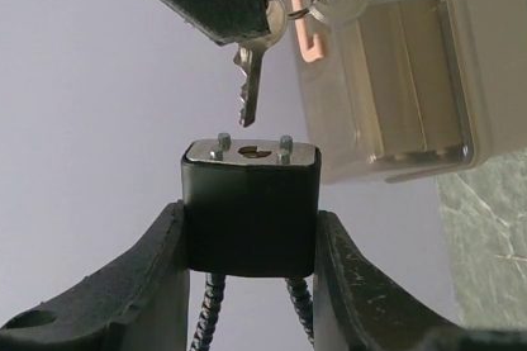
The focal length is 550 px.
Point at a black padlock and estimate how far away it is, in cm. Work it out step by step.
Location: (250, 179)
Endpoints: (244, 275), (252, 141)
Apparent size = sqrt((252 - 244)**2 + (275 - 141)**2) = 134 px
Real size ~ 3.3 cm
Depth = focal length * real size / apparent size = 550 * 3.3 / 134 = 13.5 cm
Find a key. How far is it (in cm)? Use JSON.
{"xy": [252, 48], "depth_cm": 12.9}
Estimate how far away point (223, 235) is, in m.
0.13
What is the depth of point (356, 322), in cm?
7.7
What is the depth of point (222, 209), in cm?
13.2
